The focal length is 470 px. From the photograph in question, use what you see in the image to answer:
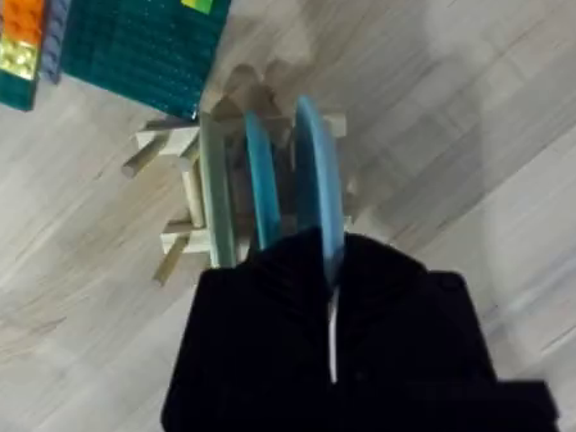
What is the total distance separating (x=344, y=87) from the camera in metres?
0.288

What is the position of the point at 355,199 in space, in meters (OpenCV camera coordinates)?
(0.046, -0.011, 0.314)

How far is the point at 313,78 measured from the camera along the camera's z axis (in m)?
0.287

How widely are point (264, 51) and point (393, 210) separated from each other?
0.435 feet

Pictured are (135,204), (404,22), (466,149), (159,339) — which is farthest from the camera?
(159,339)

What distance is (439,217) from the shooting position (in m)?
0.318

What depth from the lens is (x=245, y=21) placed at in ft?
0.908

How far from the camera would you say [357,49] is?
0.918 feet

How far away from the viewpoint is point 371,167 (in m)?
0.306

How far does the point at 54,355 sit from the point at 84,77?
21.0 cm

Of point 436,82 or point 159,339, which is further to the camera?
point 159,339

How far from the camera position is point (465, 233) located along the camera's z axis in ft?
1.056

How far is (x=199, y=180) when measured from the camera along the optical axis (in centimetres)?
30.8

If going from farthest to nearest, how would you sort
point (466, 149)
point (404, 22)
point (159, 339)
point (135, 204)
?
point (159, 339)
point (135, 204)
point (466, 149)
point (404, 22)

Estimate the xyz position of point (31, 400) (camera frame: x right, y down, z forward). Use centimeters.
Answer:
(-19.8, 14.4, 38.5)

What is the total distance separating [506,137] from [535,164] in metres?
0.029

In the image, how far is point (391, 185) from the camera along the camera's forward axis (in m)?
0.310

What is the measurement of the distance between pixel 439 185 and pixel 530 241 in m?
0.082

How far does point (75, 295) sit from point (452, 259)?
10.65 inches

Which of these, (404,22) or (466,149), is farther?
(466,149)

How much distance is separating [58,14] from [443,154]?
226mm

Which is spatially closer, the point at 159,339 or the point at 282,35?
the point at 282,35

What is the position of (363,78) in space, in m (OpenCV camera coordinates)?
(0.047, -0.085, 0.286)
